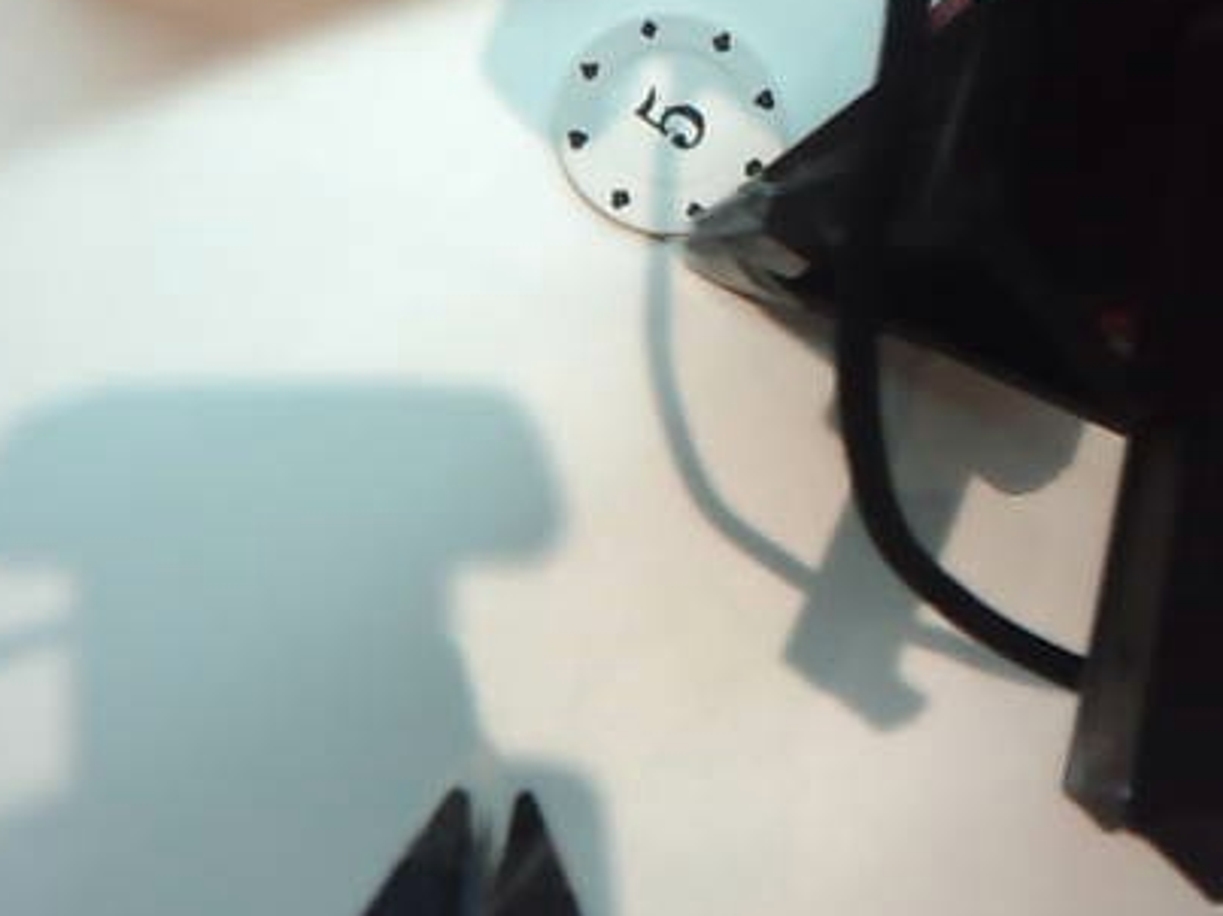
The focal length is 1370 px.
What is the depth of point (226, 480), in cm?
21.8
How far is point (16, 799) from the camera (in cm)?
20.7
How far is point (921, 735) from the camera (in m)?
0.214
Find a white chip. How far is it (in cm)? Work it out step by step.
Pixel: (669, 104)
Edge pixels: (574, 185), (750, 51)
Apparent size = sqrt((750 - 574)^2 + (185 - 51)^2) = 221 px
Physical size: about 3.8 cm
Distance = focal length * physical size / apparent size = 1370 * 3.8 / 221 = 23.6 cm
